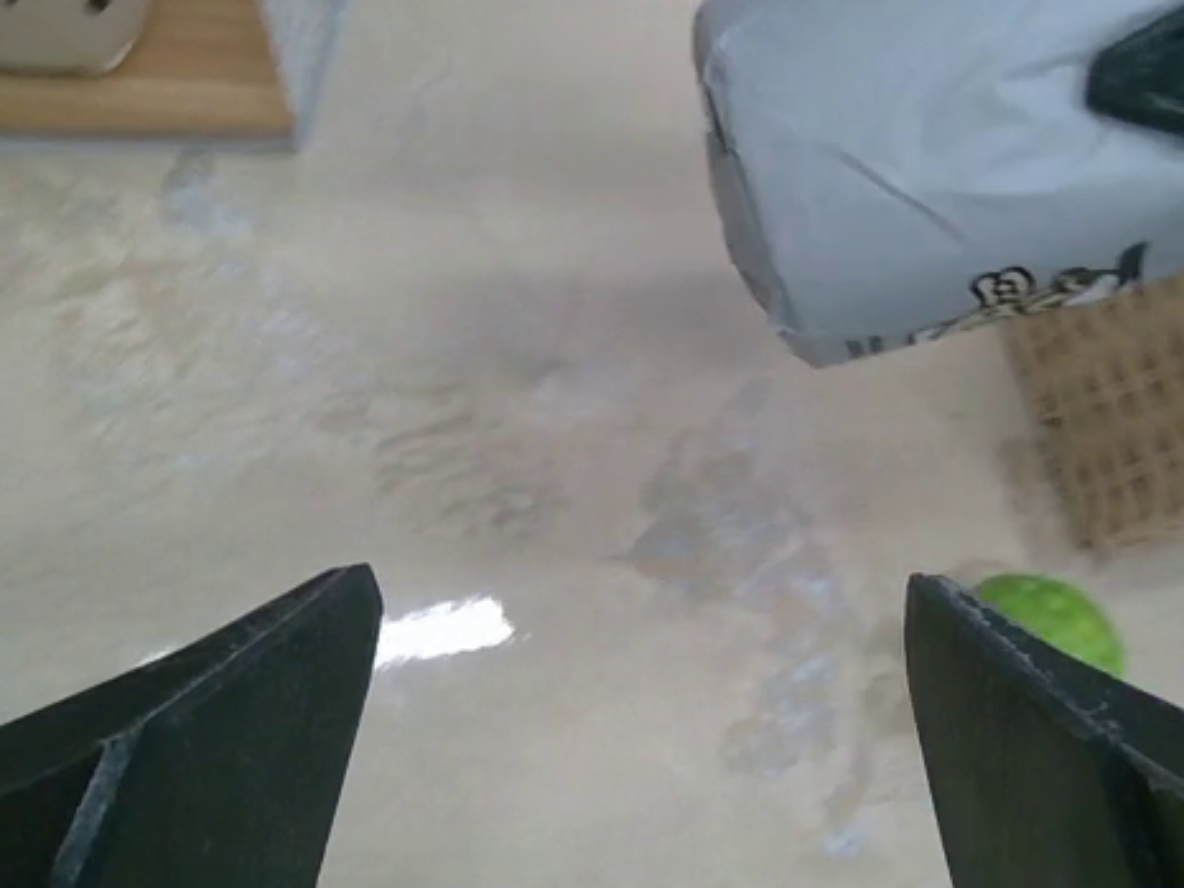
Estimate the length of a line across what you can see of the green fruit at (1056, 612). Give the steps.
True size ≈ 6.2 cm
Endpoints: (993, 575), (1124, 653)
Size in the image = sqrt((1124 - 993)^2 + (653 - 575)^2) = 152 px
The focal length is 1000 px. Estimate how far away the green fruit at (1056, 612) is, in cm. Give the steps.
Distance from the camera = focal length * true size / size in the image = 1000 * 6.2 / 152 = 40.8 cm
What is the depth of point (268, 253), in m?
0.359
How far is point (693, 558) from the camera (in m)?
0.407
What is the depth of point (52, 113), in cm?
32.5
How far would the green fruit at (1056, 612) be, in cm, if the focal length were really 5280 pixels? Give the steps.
Distance from the camera = focal length * true size / size in the image = 5280 * 6.2 / 152 = 215.4 cm
